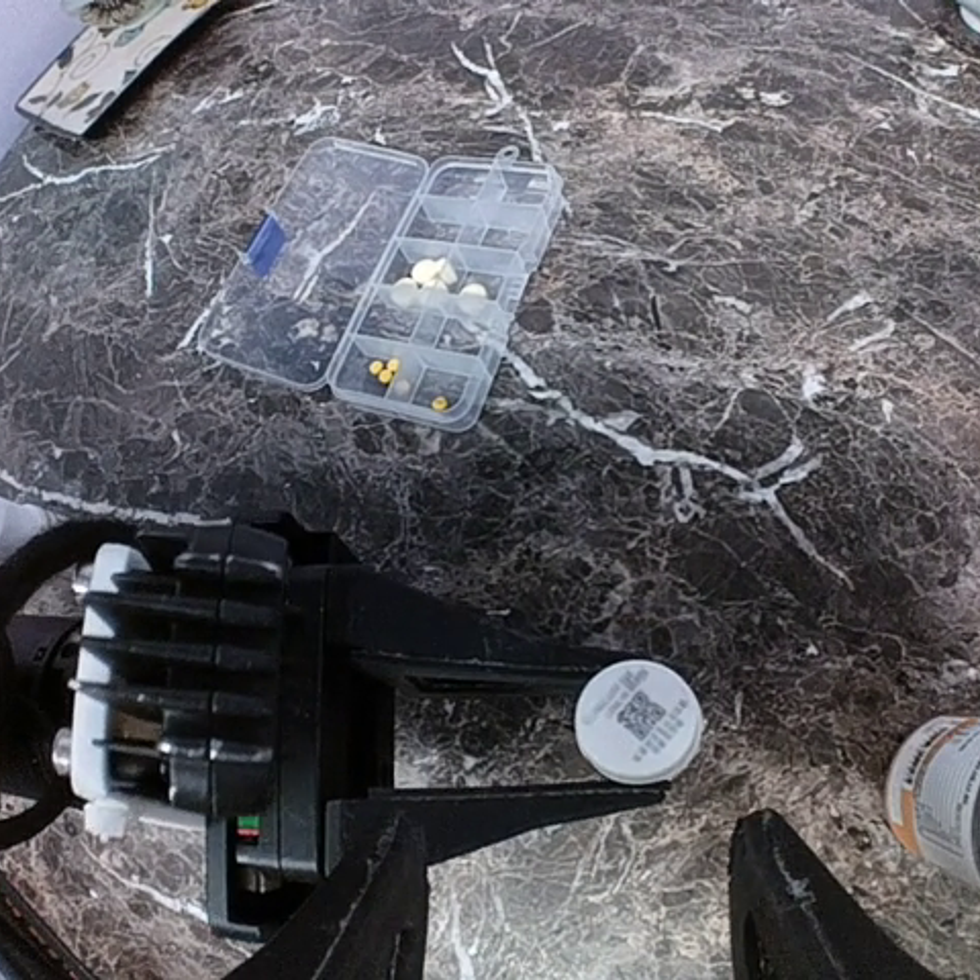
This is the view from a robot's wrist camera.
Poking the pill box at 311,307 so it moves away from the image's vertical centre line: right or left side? Right.
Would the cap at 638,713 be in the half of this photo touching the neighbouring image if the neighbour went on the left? No.
